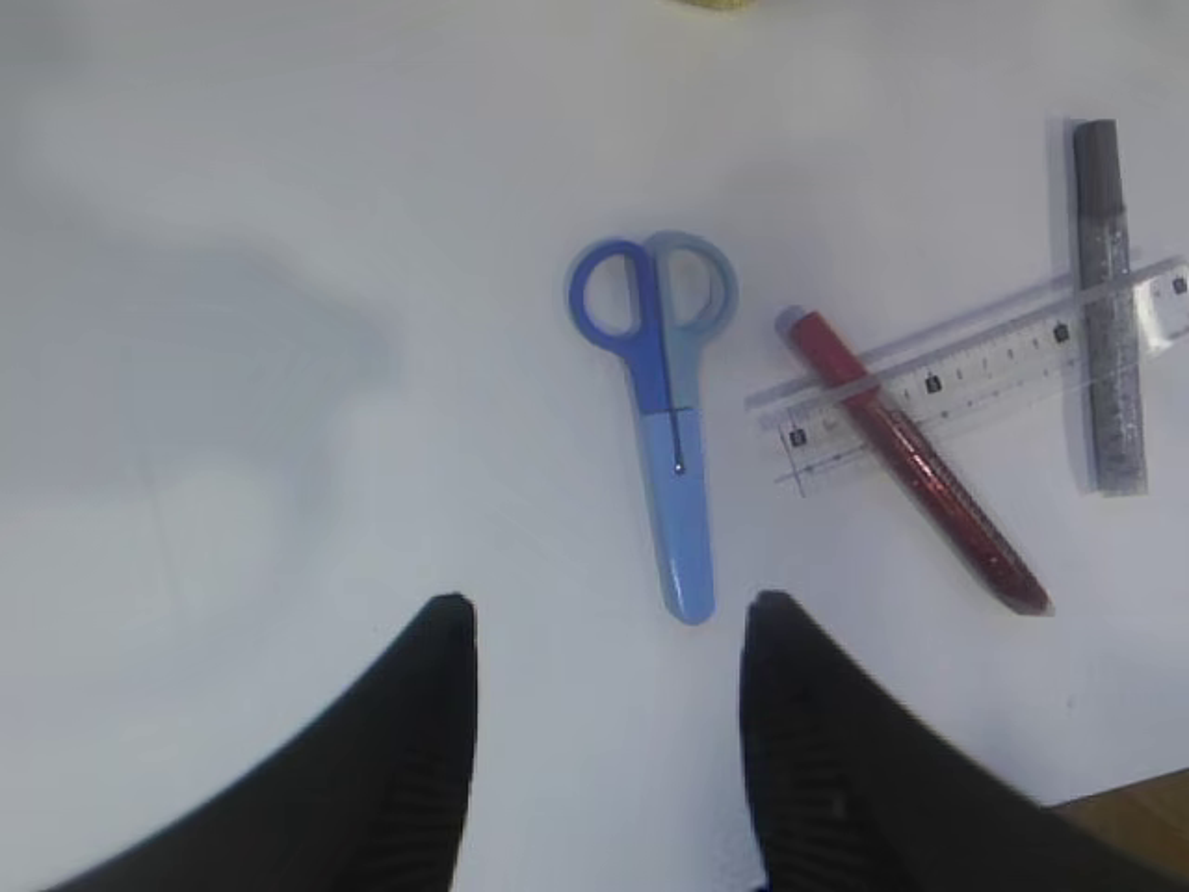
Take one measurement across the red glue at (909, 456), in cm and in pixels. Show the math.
True span ≈ 13.2 cm
Opposite edges: (788, 310), (1041, 615)
Span in pixels = √((1041 − 788)² + (615 − 310)²) = 396 px
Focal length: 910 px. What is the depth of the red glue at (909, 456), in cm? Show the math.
Depth = focal length × true span / span in pixels = 910 × 13.2 / 396 = 30.3 cm
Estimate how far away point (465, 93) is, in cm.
27.6
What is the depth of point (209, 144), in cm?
26.0
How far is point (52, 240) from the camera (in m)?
0.25
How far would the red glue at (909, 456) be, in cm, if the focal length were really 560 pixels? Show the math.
Depth = focal length × true span / span in pixels = 560 × 13.2 / 396 = 18.7 cm
